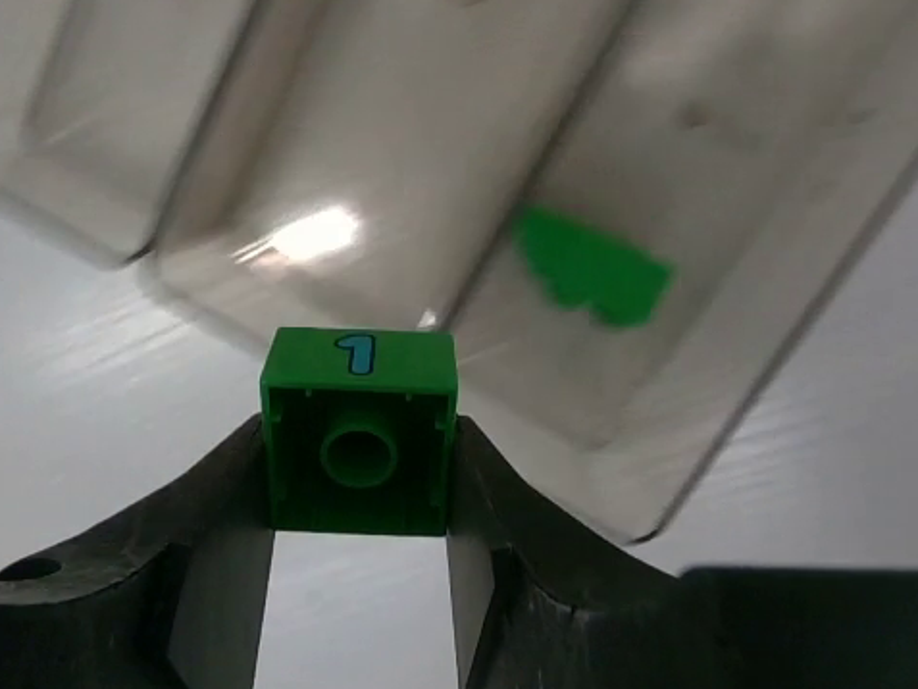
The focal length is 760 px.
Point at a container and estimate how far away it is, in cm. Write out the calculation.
Position in the image: (391, 93)
Opposite edges: (6, 212), (890, 212)
Apparent size = 890 - 6 = 884 px
Physical size ≈ 29.5 cm
Distance from the camera = focal length * physical size / apparent size = 760 * 29.5 / 884 = 25.4 cm
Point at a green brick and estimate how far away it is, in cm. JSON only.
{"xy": [358, 430], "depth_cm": 12.2}
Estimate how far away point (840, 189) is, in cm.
23.6
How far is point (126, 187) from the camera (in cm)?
25.9
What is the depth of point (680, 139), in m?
0.237
